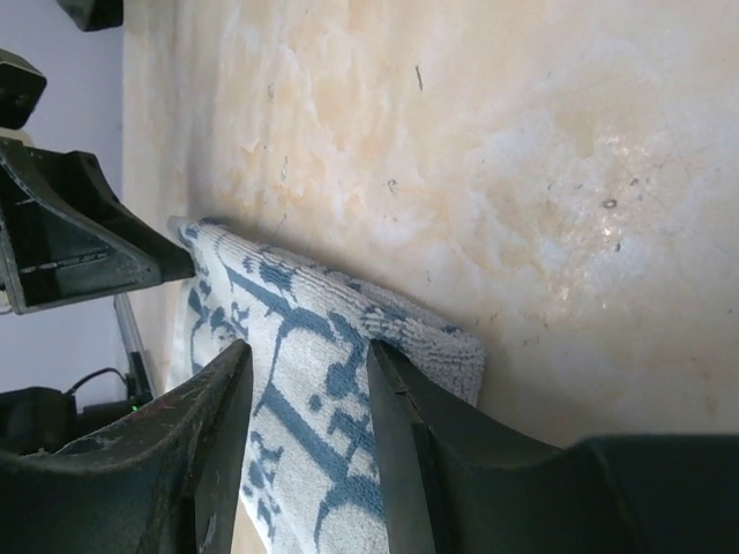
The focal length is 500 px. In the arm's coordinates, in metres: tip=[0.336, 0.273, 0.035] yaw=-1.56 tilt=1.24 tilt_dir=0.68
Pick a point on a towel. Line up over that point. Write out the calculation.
Towel: pixel (307, 314)
Where the gripper would land: (350, 345)
Gap right in the image ≈ -0.027 m
Gap up in the image ≈ 0.007 m
Image right, in the arm's axes = (cos(yaw), sin(yaw)) = (cos(-1.56), sin(-1.56)) = (0.011, -1.000)
Image up, in the arm's axes = (-sin(yaw), cos(yaw)) = (1.000, 0.011)
Move = gap right * image right + gap up * image up = -0.027 * (0.011, -1.000) + 0.007 * (1.000, 0.011) = (0.007, 0.027) m
Target = tip + move = (0.336, 0.273) + (0.007, 0.027) = (0.343, 0.300) m
Distance to move = sqrt(0.007^2 + 0.027^2) = 0.028 m
Lined up already (within 0.02 m)? 0.028 >= 0.02, so no
